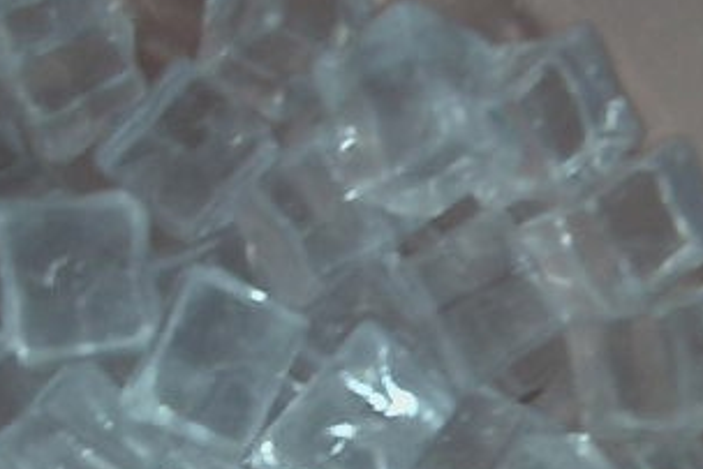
Tell me how far into the scene the ice near [82, 299] sits, measured from the camera.
(1) 29.4 centimetres
(2) 16.3 centimetres
(3) 53.2 centimetres
Answer: 2
Width of the ice near [82, 299] greater than 1 centimetre?
(1) No
(2) Yes
Answer: 2
